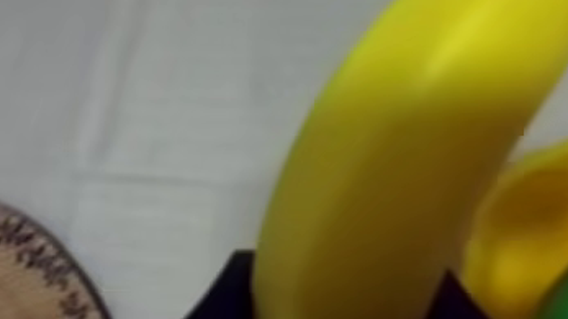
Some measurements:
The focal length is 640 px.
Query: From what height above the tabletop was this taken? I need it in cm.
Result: 36.2 centimetres
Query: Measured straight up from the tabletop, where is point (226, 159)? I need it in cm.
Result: 0.0 centimetres
